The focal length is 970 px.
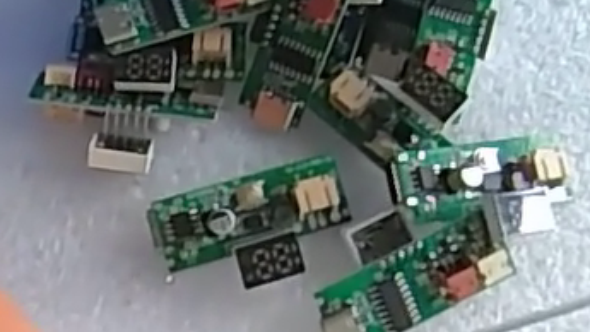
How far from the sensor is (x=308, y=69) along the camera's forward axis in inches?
7.93

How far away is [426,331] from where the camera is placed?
0.186 meters

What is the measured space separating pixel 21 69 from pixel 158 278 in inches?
2.28

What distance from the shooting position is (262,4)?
0.201 metres

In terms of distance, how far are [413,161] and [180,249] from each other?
0.048 meters

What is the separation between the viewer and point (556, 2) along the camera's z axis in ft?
0.748

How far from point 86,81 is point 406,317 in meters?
0.080

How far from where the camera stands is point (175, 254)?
189 millimetres

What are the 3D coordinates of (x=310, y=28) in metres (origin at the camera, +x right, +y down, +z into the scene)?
(0.003, -0.029, 0.200)

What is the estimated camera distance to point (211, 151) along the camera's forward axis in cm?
20.2

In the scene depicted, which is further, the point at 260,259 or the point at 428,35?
the point at 428,35

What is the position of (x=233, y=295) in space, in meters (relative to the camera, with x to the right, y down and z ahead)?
(-0.012, 0.025, 0.187)

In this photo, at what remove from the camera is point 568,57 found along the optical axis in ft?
0.724

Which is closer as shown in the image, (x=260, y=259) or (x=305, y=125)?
(x=260, y=259)

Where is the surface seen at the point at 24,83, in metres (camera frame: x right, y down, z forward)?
(-0.059, -0.018, 0.206)

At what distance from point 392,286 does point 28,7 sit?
10.4cm

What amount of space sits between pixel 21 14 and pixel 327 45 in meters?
0.072

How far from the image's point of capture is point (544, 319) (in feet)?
0.624

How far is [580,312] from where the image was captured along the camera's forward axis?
0.627 feet

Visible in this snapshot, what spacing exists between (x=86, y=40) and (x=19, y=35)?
0.017 m
